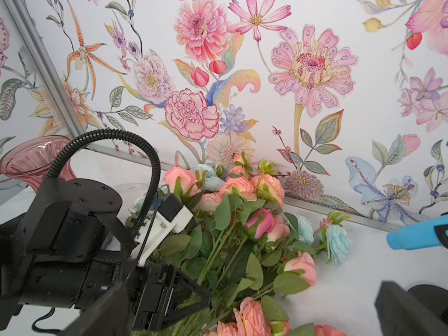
What is the forward (approach-axis) distance from the jaw tips to the pale blue blooms at (337, 238) (cm)?
Answer: 27.4cm
How far should you strafe to line up with the pale blue blooms at (337, 238) (cm)?
Answer: right by 14.7cm
